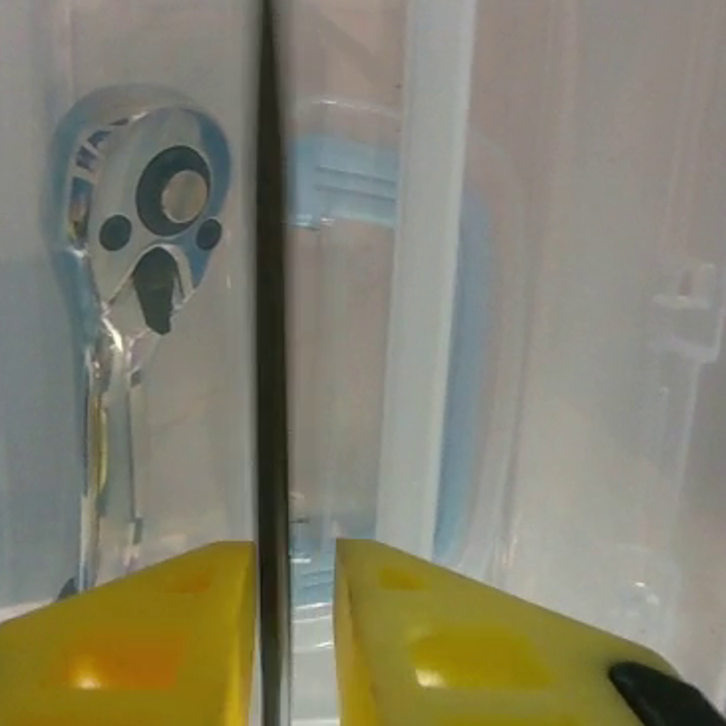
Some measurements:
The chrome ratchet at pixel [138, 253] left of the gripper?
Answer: Yes
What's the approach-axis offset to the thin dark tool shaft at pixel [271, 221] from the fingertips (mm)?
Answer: 122 millimetres
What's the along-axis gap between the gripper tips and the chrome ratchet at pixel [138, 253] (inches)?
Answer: 1.4 inches
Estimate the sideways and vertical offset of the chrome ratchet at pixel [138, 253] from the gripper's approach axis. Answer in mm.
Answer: 23 millimetres left and 27 millimetres up
